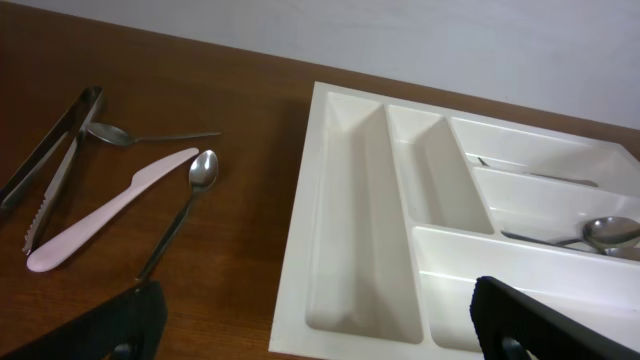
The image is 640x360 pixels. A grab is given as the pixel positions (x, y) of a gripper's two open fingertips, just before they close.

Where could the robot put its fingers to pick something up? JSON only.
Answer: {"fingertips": [[185, 169], [221, 173]]}

